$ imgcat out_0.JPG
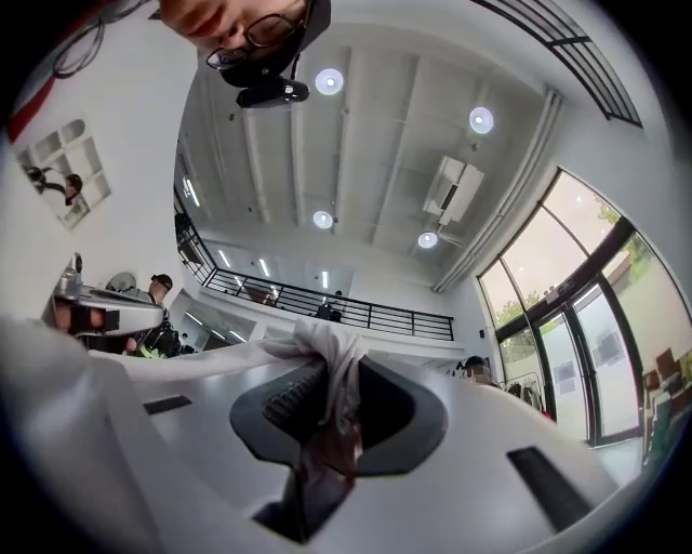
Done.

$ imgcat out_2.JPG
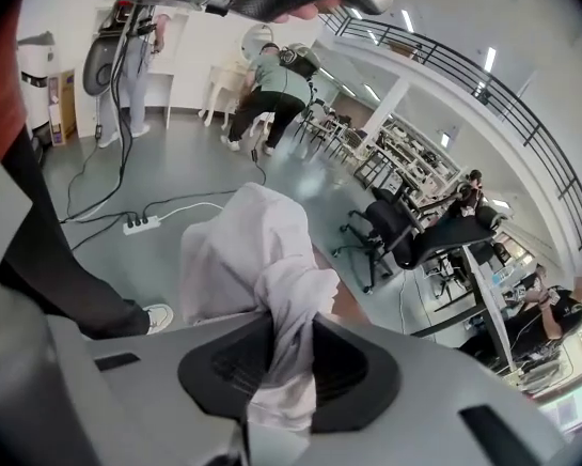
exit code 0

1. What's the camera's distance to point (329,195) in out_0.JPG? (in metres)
5.13 m
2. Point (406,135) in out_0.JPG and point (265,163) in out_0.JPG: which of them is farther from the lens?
point (265,163) in out_0.JPG
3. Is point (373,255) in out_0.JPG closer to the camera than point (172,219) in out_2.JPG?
nope
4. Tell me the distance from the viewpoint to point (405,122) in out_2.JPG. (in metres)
2.66 m
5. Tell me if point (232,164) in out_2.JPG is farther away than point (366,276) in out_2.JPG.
yep
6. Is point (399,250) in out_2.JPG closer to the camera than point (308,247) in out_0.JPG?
yep
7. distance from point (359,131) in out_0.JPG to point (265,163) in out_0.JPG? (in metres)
3.19 m
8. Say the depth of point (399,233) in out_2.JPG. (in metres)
0.89 m
